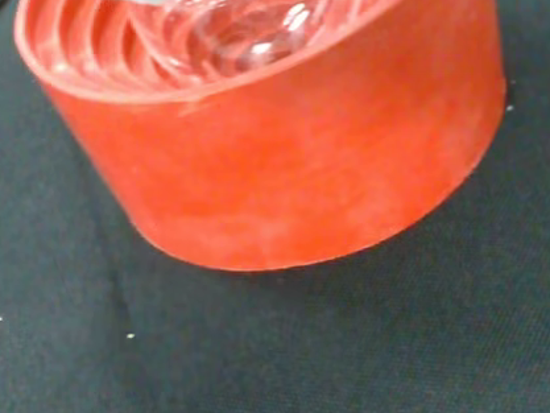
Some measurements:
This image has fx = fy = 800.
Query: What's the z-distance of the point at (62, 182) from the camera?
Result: Roughly 20.5 centimeters from the viewpoint.
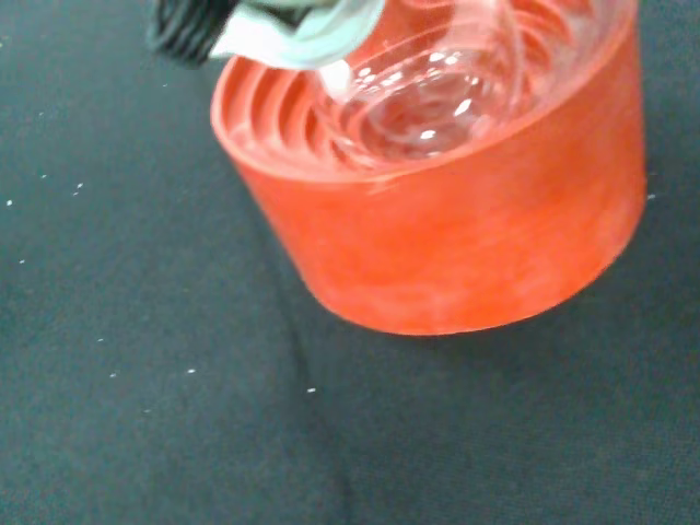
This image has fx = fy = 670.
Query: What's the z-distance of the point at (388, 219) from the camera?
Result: Roughly 12.8 centimeters from the viewpoint.
